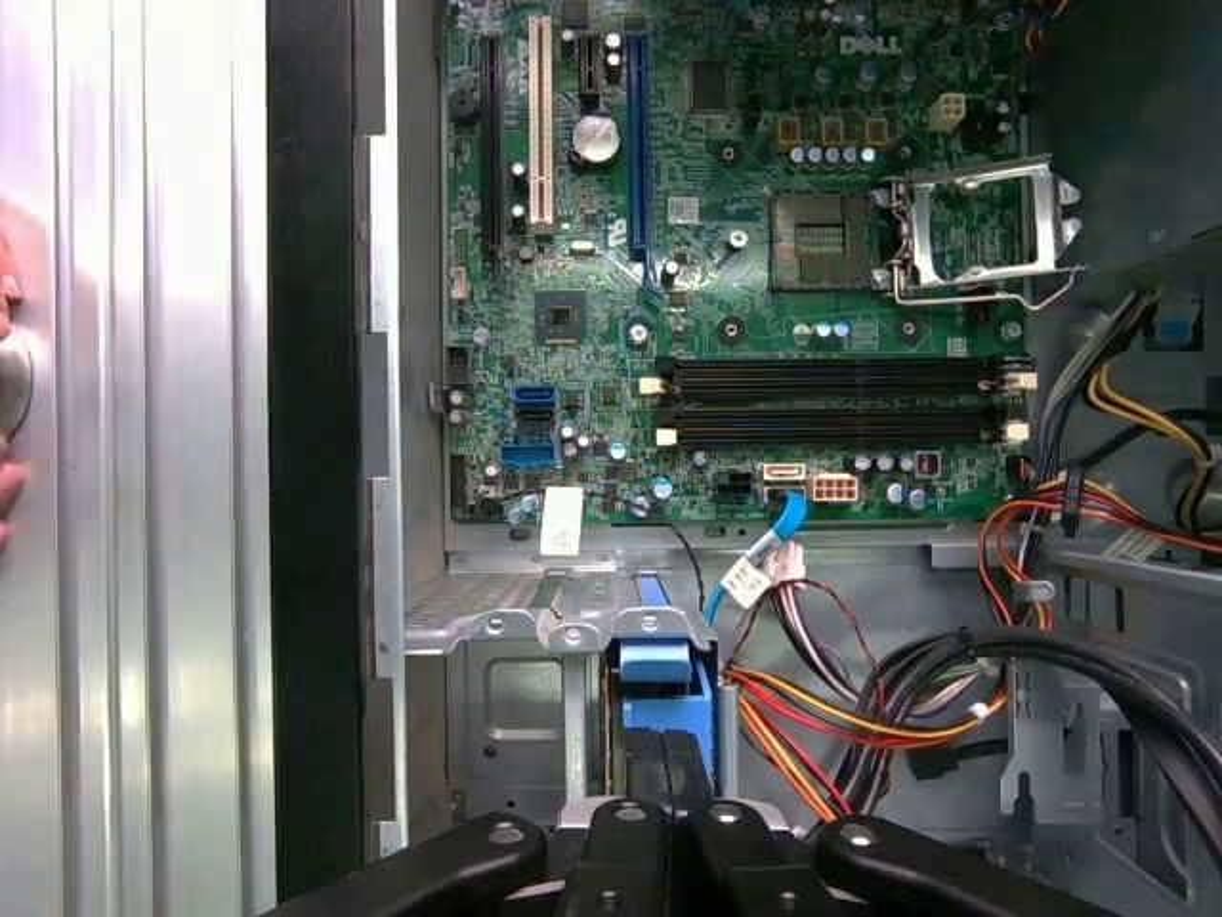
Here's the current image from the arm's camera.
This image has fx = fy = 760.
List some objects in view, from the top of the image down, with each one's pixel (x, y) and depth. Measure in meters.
1. green computer motherboard: [667, 232], 0.319 m
2. black cable bundle: [1049, 463], 0.308 m
3. blue cable: [795, 511], 0.273 m
4. blue plastic drive bracket: [694, 713], 0.177 m
5. black cable bundle: [1190, 761], 0.219 m

